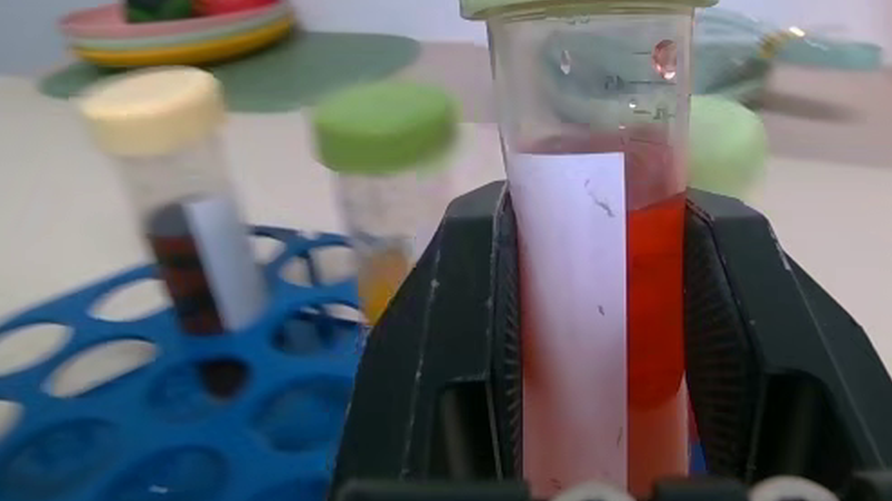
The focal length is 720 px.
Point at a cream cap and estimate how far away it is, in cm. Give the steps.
Location: (156, 111)
Opposite edges: (92, 132), (219, 90)
Size in pixels = √((219 - 92)² + (132 - 90)²) = 134 px
True size ≈ 3.2 cm
Depth = focal length · true size / size in pixels = 720 · 3.2 / 134 = 17.2 cm
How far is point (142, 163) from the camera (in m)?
0.174
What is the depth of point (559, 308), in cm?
8.8
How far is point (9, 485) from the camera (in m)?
0.159
